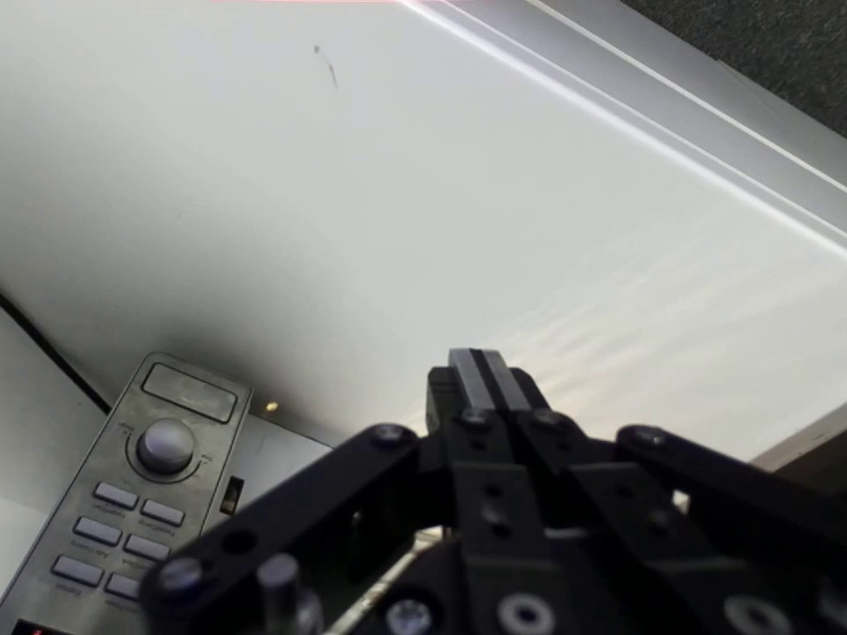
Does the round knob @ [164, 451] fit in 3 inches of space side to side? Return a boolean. True
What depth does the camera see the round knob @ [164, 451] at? 0.354 meters
